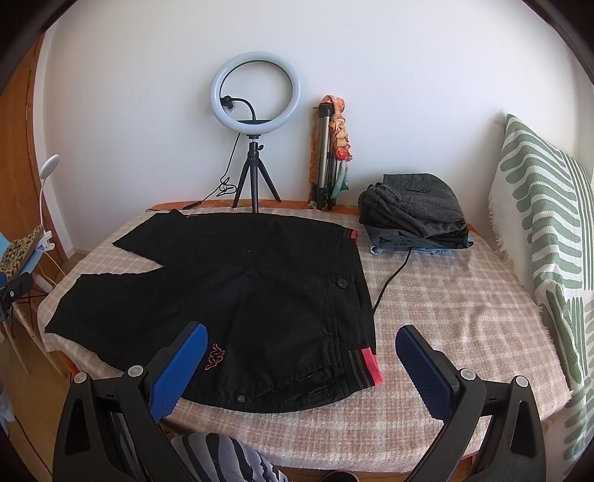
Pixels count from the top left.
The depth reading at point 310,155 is 621 millimeters.
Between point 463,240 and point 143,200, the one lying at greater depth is point 143,200.
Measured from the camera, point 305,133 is 586 millimeters away.
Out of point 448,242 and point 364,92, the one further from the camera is point 364,92.
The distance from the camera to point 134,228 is 597 millimeters.
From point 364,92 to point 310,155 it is 250 millimeters.
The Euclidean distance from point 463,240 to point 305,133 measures 498 millimeters.
